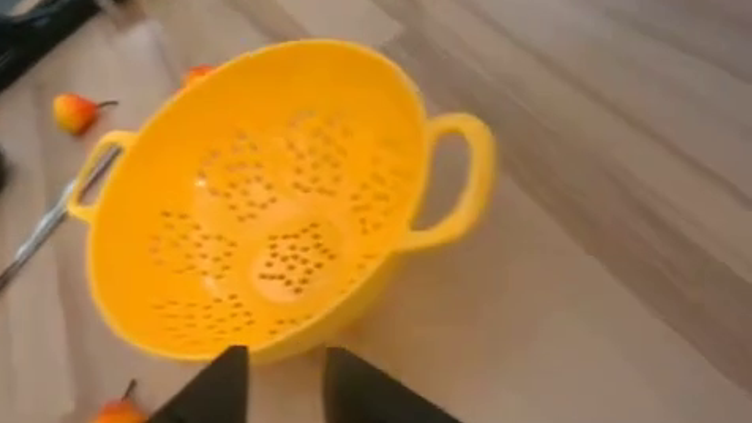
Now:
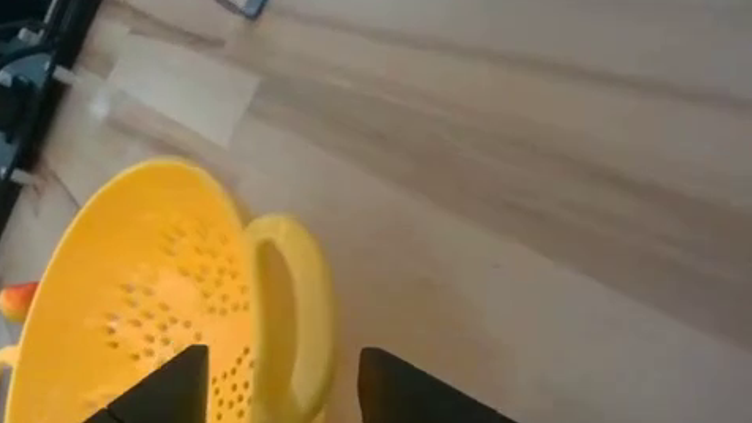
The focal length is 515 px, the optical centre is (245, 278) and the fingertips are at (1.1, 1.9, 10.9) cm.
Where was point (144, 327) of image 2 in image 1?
[232, 173]
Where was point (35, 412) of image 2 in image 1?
[127, 192]
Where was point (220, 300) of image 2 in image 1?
[309, 180]
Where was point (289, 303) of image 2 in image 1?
[453, 172]
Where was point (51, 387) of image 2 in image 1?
[145, 184]
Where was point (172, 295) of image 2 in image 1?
[272, 158]
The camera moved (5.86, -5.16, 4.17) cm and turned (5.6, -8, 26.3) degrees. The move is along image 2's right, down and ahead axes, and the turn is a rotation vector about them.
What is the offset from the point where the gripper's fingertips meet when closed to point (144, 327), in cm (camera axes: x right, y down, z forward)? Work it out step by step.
Match in image 1: (232, 173)
Lens distortion: small
Without the rotation = (232, 173) rotated by (-5.6, 8, -26.3) degrees = (268, 223)
Disparity in x = 268 - 144 = 124 px
Pixels from centre = 268 - 245 = 23 px
Depth = (focal length * move right - pixels from centre * move ahead) / disparity = (515 * 5.86 - 23 * 4.17) / 124 = (3017.9 - 95.91) / 124 = 2921.99 / 124 = 23.6 cm
Right of the camera = (x - centre x) * depth / focal length = (144 - 245) * 23.6 / 515 = -4.6 cm
Down from the camera = (y - centre y) * depth / focal length = (327 - 278) * 23.6 / 515 = 2.2 cm
Offset = (right, down, depth) - fingertips = (-4.6, 2.2, 23.6) - (1.1, 1.9, 10.9) = (-5.7, 0.3, 12.7) cm
If I closed now, would that point be between the fingertips? no
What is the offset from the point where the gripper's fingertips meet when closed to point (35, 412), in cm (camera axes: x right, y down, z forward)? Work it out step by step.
Match in image 1: (127, 192)
Lens distortion: small
Without the rotation = (127, 192) rotated by (-5.6, 8, -26.3) degrees = (185, 286)
Disparity in x = 185 - 35 = 150 px
Pixels from centre = 185 - 245 = -60 px
Depth = (focal length * move right - pixels from centre * move ahead) / disparity = (515 * 5.86 - (-60) * 4.17) / 150 = (3017.9 - (-250.2)) / 150 = 3268.1 / 150 = 21.8 cm
Right of the camera = (x - centre x) * depth / focal length = (35 - 245) * 21.8 / 515 = -8.9 cm
Down from the camera = (y - centre y) * depth / focal length = (412 - 278) * 21.8 / 515 = 5.7 cm
Offset = (right, down, depth) - fingertips = (-8.9, 5.7, 21.8) - (1.1, 1.9, 10.9) = (-10.0, 3.8, 10.9) cm
If I closed now, would that point be between the fingertips? no
